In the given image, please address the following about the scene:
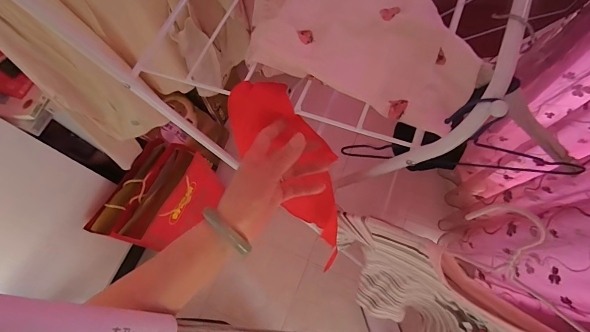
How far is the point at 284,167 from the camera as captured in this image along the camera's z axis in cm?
36.7

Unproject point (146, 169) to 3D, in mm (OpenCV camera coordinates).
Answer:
(-456, 10, 1036)

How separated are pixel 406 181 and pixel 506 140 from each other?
40.2cm

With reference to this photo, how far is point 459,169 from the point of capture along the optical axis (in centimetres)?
122.4

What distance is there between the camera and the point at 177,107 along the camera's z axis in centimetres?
123.6

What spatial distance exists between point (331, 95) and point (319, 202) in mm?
161

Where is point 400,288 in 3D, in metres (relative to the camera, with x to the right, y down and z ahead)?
(0.208, 0.242, 0.665)

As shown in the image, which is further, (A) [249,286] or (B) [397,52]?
(A) [249,286]

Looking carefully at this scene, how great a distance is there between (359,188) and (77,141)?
1.010 m

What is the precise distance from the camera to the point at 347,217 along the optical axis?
47.2 centimetres

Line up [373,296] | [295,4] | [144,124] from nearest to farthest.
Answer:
[295,4], [373,296], [144,124]

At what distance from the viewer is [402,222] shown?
126.9 cm

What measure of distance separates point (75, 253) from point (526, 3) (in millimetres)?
1178

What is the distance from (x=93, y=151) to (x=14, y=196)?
31.6 centimetres

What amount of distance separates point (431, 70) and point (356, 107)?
4.11 inches

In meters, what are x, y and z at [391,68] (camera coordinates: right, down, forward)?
(0.125, -0.126, 0.436)

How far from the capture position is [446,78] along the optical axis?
1.349ft

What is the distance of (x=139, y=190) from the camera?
1007 millimetres

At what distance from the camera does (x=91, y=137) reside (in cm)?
87.2

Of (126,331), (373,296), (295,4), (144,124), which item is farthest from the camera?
(144,124)

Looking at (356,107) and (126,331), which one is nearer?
(126,331)

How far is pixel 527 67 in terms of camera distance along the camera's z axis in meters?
0.809
